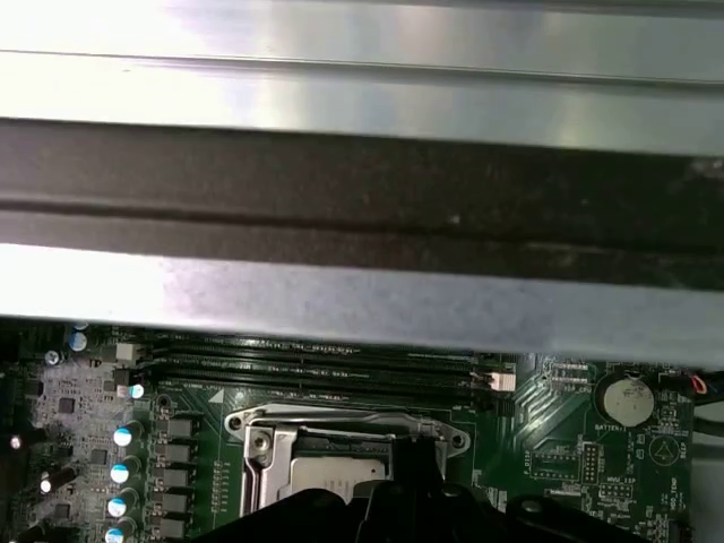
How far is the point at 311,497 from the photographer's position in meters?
0.10

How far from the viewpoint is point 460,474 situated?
0.608ft

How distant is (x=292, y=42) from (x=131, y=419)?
180mm

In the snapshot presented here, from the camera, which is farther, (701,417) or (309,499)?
(701,417)

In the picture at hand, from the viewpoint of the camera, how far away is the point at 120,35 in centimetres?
20.7

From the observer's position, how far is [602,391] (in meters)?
0.18

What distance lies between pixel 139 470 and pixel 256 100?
17.0 cm

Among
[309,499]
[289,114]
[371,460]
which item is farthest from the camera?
[289,114]

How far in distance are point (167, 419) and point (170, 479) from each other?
0.079ft

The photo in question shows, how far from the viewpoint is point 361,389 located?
0.19 m

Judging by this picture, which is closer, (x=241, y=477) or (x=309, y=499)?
(x=309, y=499)

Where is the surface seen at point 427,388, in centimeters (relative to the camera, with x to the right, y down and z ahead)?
(2.8, 4.5, 18.5)

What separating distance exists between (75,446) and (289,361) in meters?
0.10

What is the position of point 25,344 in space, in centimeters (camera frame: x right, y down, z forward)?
(-14.7, 2.8, 19.4)

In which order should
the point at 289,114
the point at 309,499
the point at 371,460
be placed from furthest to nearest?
the point at 289,114 → the point at 371,460 → the point at 309,499

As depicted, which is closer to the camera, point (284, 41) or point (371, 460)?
point (371, 460)

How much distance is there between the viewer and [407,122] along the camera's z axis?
198 mm

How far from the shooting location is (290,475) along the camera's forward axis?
18.1 centimetres

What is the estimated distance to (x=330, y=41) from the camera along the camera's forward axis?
0.653ft

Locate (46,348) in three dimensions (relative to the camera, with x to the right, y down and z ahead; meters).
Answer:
(-0.137, 0.030, 0.194)

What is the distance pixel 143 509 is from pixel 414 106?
21.0 cm

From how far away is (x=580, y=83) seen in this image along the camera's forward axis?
191 millimetres

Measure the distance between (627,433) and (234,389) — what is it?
0.17 metres
